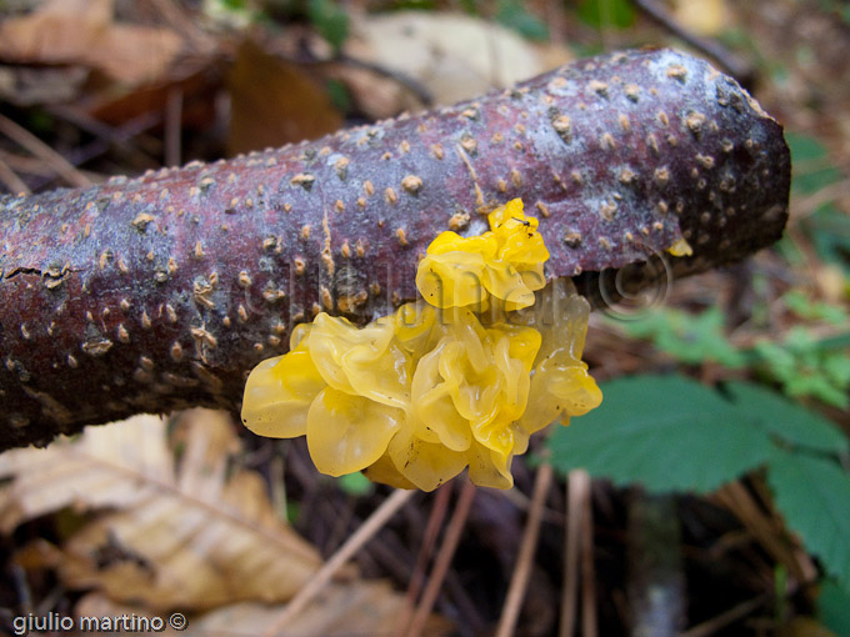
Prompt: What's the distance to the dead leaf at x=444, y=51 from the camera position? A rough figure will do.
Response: 23 centimeters

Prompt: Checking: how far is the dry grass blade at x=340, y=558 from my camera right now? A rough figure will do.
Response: 14 centimeters

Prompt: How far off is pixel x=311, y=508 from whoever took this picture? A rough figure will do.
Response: 15 centimeters

